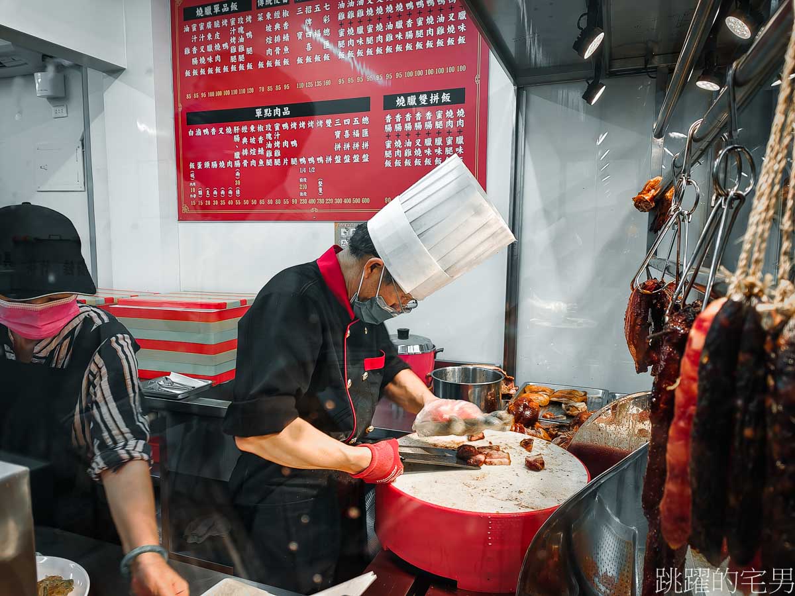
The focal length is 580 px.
Question: Point (96, 484) — depth?
Answer: The z-distance from the camera to point (96, 484) is 94.7 centimeters.

Question: So how far away from us is the chef's face mask at (378, 304) in this picture?
Answer: The chef's face mask at (378, 304) has a depth from the camera of 120.4 centimeters.

Question: How far off is the tall white chef hat from whoever took this picture?
Answer: In camera coordinates, the tall white chef hat has a depth of 116.1 centimeters.

Question: please estimate depth for the stainless steel pot
Answer: Along the camera's viewing axis, the stainless steel pot is 158.8 centimeters out.

